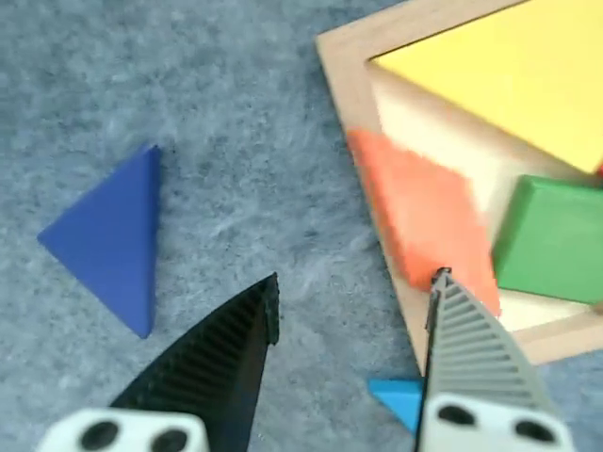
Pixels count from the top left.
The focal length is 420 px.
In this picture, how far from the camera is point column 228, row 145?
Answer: 12.3cm
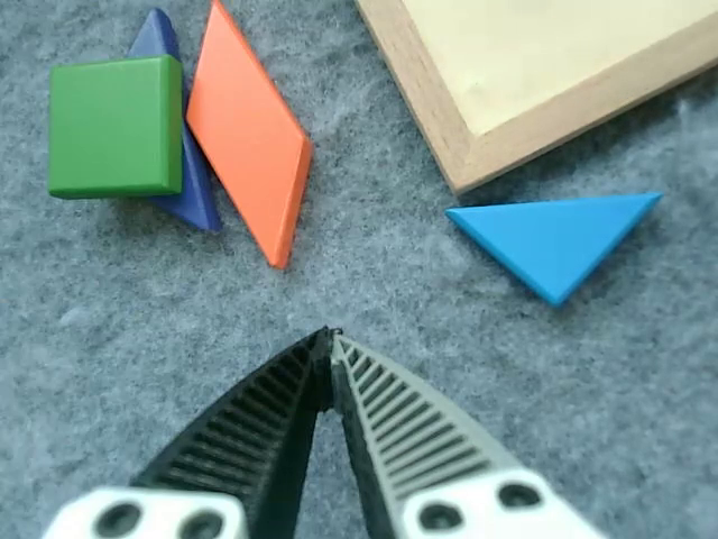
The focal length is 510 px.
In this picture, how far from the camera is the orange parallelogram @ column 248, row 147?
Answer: 12.9cm
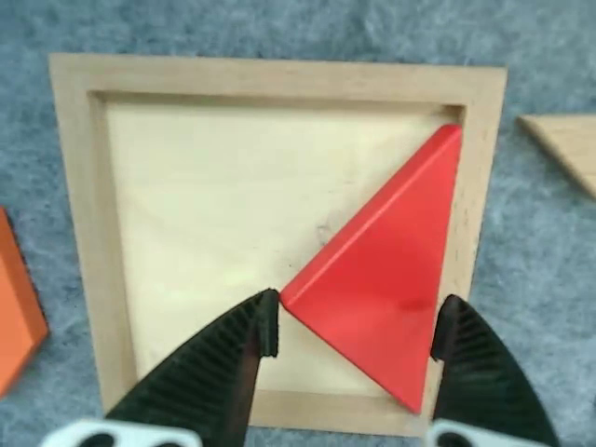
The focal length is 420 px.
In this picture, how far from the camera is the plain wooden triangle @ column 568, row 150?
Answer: 11.2cm
